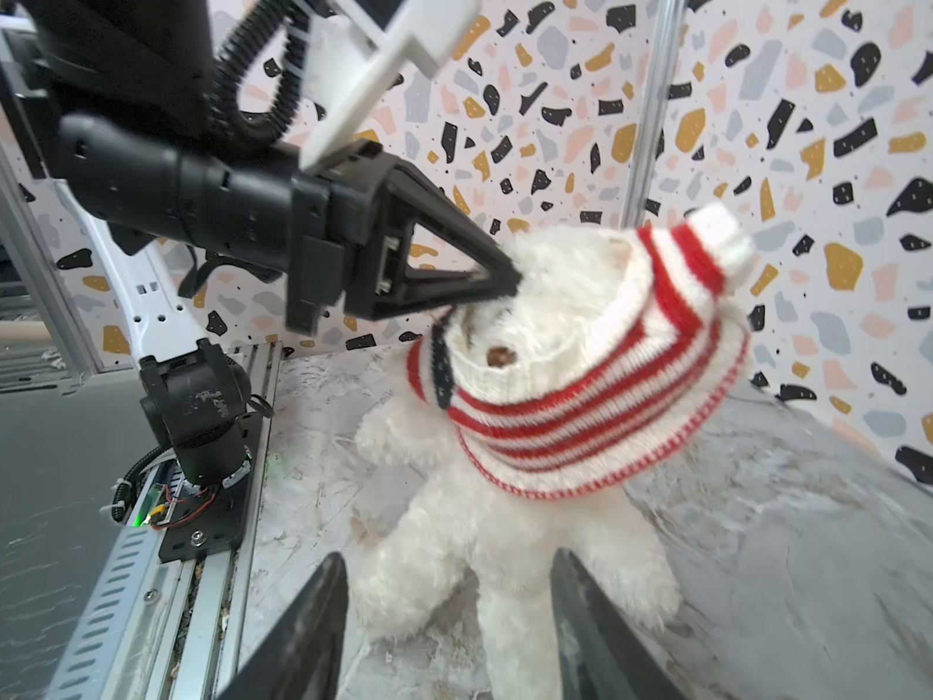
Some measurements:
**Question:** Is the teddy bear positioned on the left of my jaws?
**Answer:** No.

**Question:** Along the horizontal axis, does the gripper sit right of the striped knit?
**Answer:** No.

